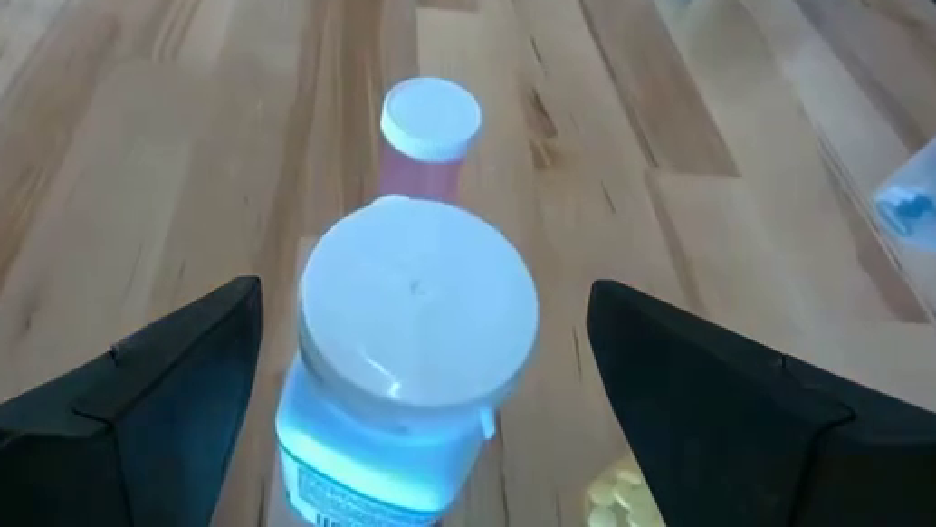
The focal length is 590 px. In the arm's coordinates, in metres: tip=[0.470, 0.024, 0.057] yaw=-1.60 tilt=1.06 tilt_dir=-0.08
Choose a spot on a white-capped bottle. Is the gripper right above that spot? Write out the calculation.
White-capped bottle: at (408, 355)
Going straight down, the gripper lands at: (438, 308)
Error right in the image ≈ -0.008 m
Error up in the image ≈ -0.019 m
Image right, in the arm's axes = (cos(yaw), sin(yaw)) = (cos(-1.60), sin(-1.60)) = (-0.029, -1.000)
Image up, in the arm's axes = (-sin(yaw), cos(yaw)) = (1.000, -0.029)
Move = error right × image right + error up × image up = -0.008 × (-0.029, -1.000) + (-0.019) × (1.000, -0.029) = (-0.019, 0.009) m
Goal = tip + move = (0.470, 0.024) + (-0.019, 0.009) = (0.451, 0.033) m
Length of the move = √((-0.019)² + 0.009²) = 0.021 m
Lined up (within 0.02 m)? 0.021 ≥ 0.02, so no
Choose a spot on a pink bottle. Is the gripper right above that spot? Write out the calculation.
Pink bottle: at (428, 138)
Going straight down, the gripper lands at: (438, 308)
Error right in the image ≈ 0.001 m
Error up in the image ≈ 0.054 m
Image right, in the arm's axes = (cos(yaw), sin(yaw)) = (cos(-1.60), sin(-1.60)) = (-0.029, -1.000)
Image up, in the arm's axes = (-sin(yaw), cos(yaw)) = (1.000, -0.029)
Move = error right × image right + error up × image up = 0.001 × (-0.029, -1.000) + 0.054 × (1.000, -0.029) = (0.054, -0.003) m
Goal = tip + move = (0.470, 0.024) + (0.054, -0.003) = (0.524, 0.021) m
Length of the move = √(0.054² + (-0.003)²) = 0.054 m
Lined up (within 0.02 m)? 0.054 ≥ 0.02, so no
